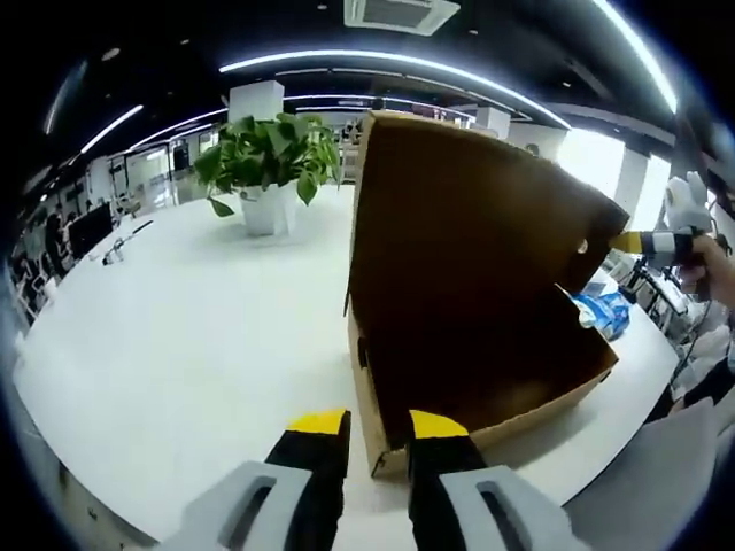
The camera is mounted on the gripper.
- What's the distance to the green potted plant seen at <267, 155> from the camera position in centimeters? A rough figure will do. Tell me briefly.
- It's about 37 centimeters away.
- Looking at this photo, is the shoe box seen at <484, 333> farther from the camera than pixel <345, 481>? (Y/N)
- Y
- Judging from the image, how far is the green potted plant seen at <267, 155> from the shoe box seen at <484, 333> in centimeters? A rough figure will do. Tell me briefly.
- approx 49 centimeters
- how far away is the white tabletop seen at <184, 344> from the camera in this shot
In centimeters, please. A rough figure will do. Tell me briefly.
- Roughly 25 centimeters.
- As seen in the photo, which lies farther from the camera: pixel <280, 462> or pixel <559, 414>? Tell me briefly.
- The farther one is pixel <559, 414>.
